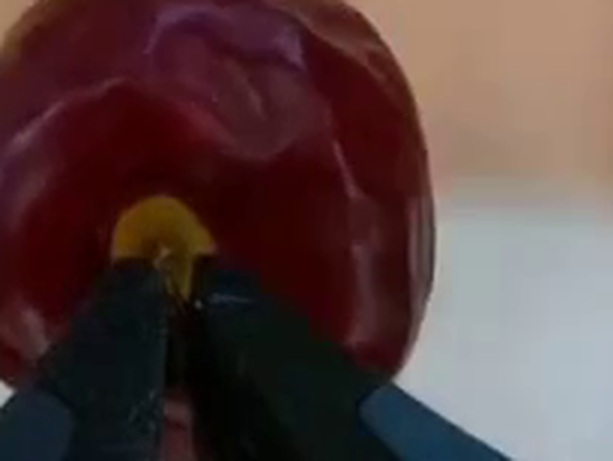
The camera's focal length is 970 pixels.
Camera distance of the glossy red apple at <180, 193>? Use millimeters. Format: JSON -> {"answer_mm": 118}
How far off is pixel <456, 121> from whoever took this picture? Use millimeters. Format: JSON -> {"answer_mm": 298}
If you measured from the camera, how much farther would pixel <399, 267> be than pixel <136, 258>? Use millimeters. Format: JSON -> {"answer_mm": 23}
Q: distance between the glossy red apple at <180, 193> and pixel <139, 100>? Use millimeters. Format: JSON -> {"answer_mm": 12}
how far pixel <136, 258> from pixel <58, 226>
Use millimeters. Format: JSON -> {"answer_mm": 14}
What depth would a depth sensor at the camera report for pixel <225, 181>? Use millimeters. Format: JSON -> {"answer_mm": 119}
